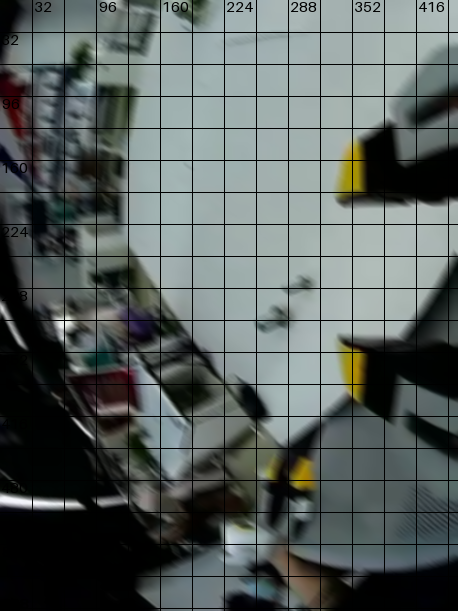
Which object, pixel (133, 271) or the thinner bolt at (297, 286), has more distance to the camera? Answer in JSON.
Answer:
{"estimate": "pixel (133, 271)"}
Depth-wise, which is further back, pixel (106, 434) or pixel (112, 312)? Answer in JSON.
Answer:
{"estimate": "pixel (106, 434)"}
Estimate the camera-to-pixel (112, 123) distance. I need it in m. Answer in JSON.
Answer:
{"estimate_m": 3.46}
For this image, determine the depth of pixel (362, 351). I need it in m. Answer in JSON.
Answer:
{"estimate_m": 0.08}
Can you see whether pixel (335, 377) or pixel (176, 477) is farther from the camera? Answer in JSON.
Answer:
{"estimate": "pixel (176, 477)"}
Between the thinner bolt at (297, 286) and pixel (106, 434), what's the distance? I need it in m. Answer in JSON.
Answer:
{"estimate_m": 6.09}
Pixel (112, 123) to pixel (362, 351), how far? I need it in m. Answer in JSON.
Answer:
{"estimate_m": 5.37}
